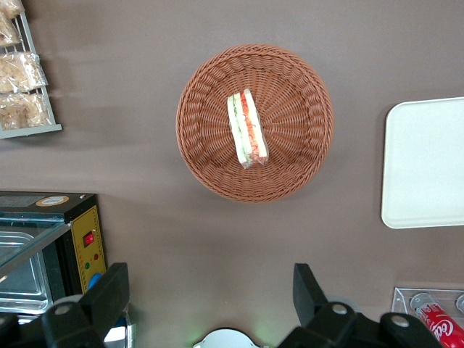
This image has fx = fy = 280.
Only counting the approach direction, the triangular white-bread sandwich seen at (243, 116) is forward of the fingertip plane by 355 mm.
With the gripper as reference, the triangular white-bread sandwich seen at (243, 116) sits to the right.
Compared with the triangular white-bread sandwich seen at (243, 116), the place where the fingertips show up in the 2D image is lower.
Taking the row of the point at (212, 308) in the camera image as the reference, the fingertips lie above it.
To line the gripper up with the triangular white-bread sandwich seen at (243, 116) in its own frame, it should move 32 mm right and 103 mm up.
